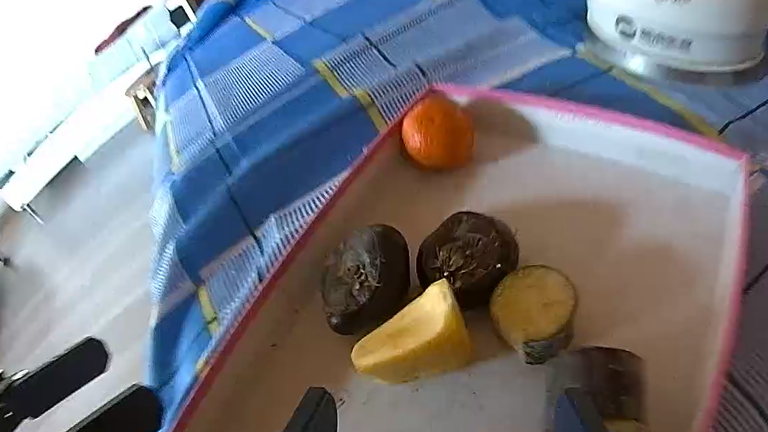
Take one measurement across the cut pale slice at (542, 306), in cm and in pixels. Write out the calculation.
Real span ≈ 3.4 cm
Opposite edges: (506, 343), (569, 279)
Span in pixels = √((569 − 506)² + (343 − 279)²) = 90 px
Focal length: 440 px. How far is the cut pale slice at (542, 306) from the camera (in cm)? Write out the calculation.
Depth = focal length × real span ÷ span in pixels = 440 × 3.4 ÷ 90 = 16.6 cm
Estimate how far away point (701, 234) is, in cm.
18.6
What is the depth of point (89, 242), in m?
1.310
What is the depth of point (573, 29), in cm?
30.9
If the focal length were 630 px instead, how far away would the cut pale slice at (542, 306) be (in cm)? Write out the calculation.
Depth = focal length × real span ÷ span in pixels = 630 × 3.4 ÷ 90 = 23.8 cm
